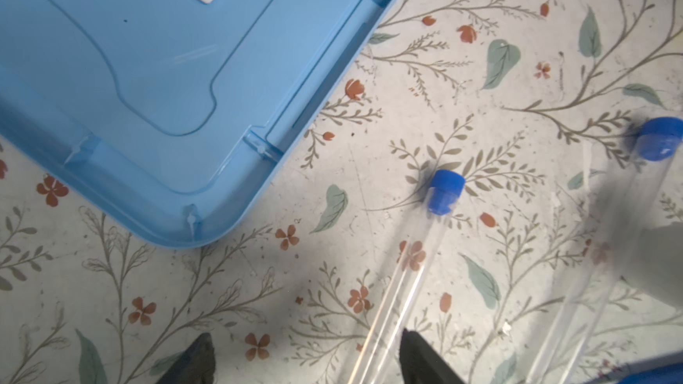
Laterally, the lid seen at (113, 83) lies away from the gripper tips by 10.4 centimeters left.
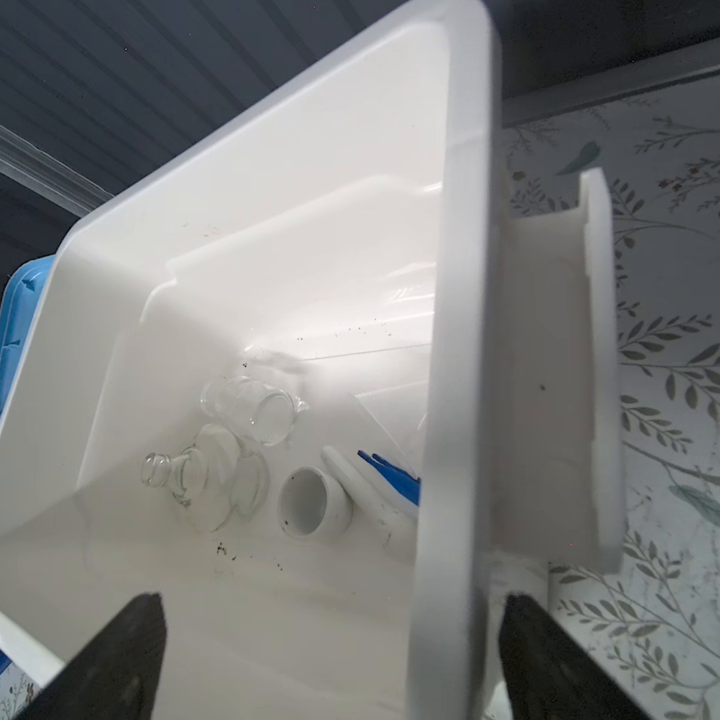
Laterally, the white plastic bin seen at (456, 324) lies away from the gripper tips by 3.0 centimeters right.
